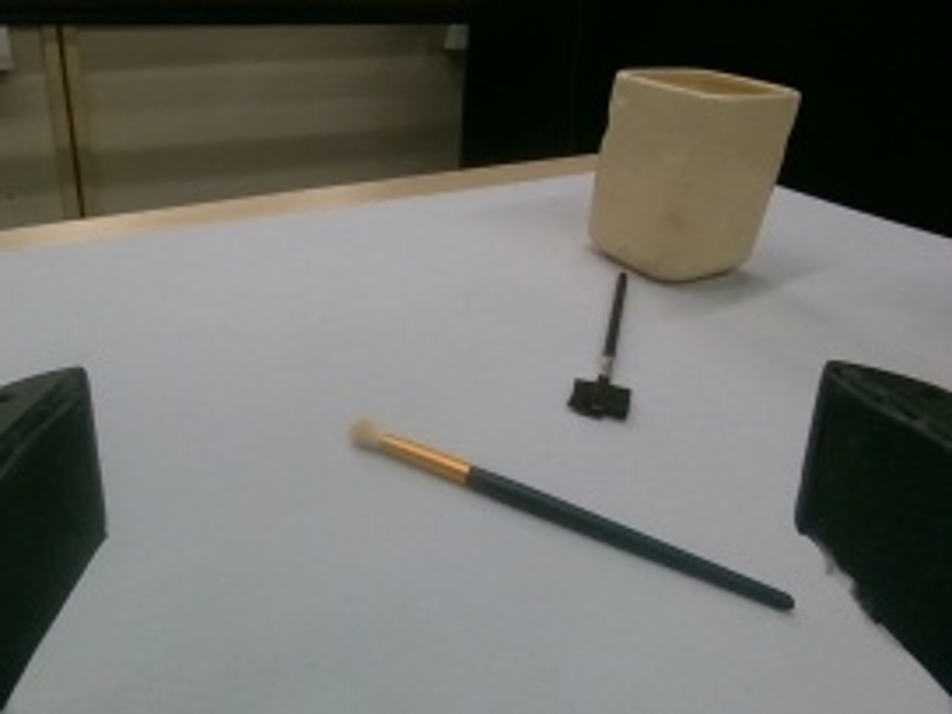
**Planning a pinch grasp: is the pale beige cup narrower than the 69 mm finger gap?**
no

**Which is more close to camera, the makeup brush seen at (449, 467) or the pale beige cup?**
Closer: the makeup brush

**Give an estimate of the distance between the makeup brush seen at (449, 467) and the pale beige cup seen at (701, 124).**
Just about 251 mm.

